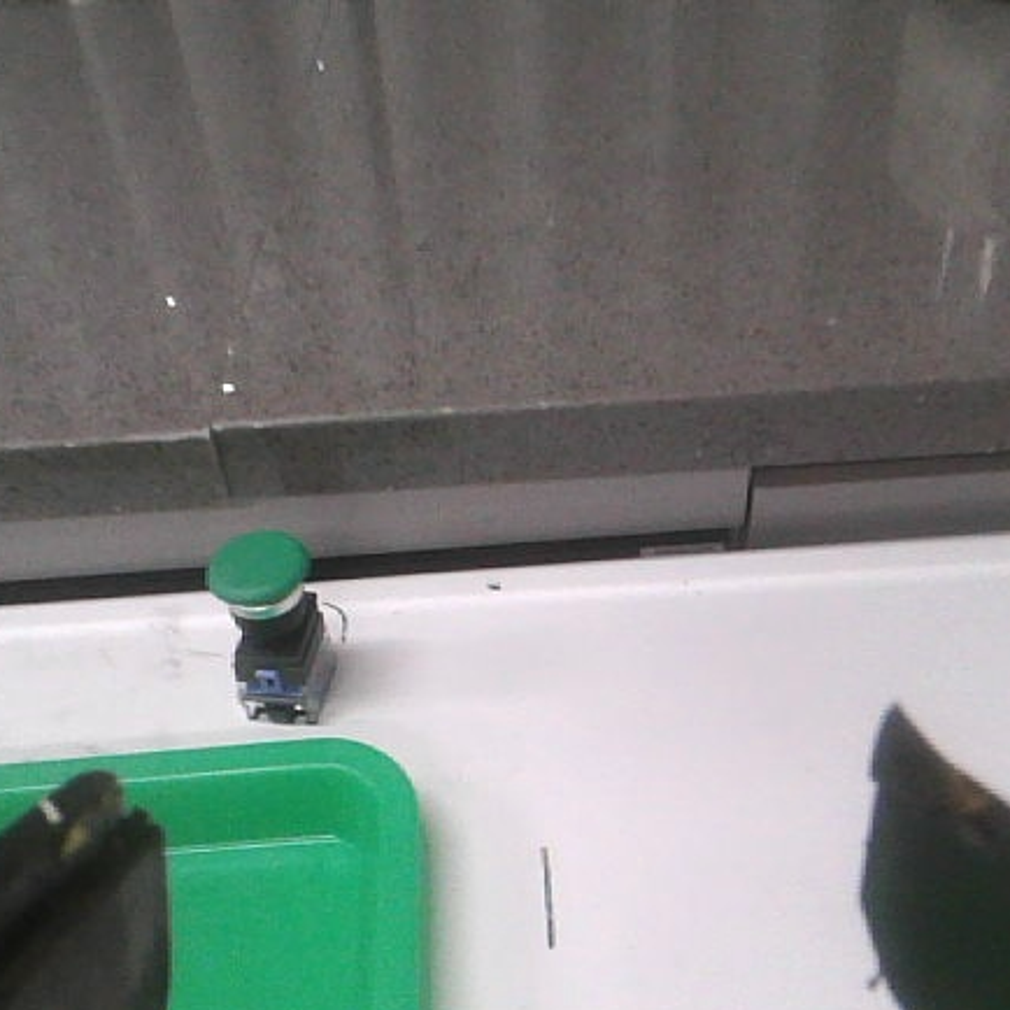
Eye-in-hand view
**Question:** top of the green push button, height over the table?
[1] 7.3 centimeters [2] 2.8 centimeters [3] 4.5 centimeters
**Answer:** 1

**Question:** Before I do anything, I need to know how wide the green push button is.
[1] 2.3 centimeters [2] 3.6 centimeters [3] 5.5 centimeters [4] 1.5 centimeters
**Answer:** 2

